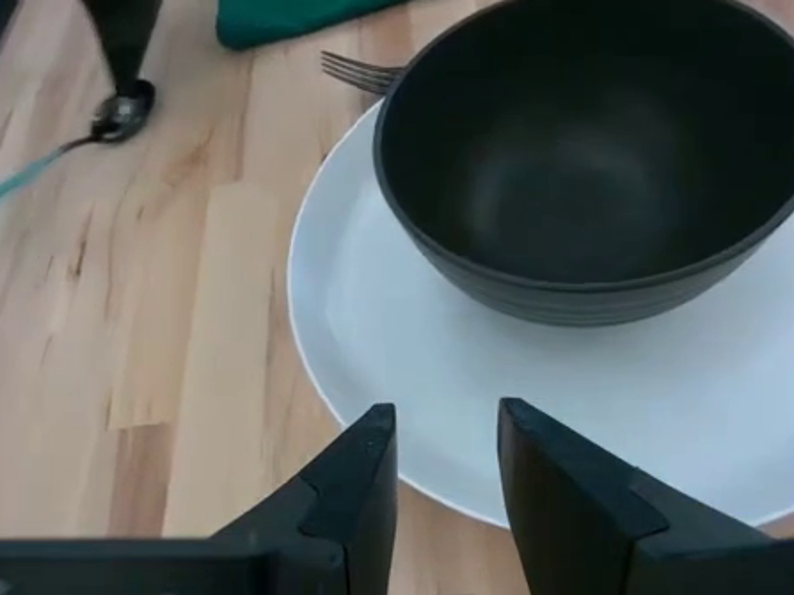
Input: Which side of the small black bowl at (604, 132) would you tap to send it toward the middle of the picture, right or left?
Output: right
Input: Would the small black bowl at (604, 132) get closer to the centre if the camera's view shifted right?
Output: yes
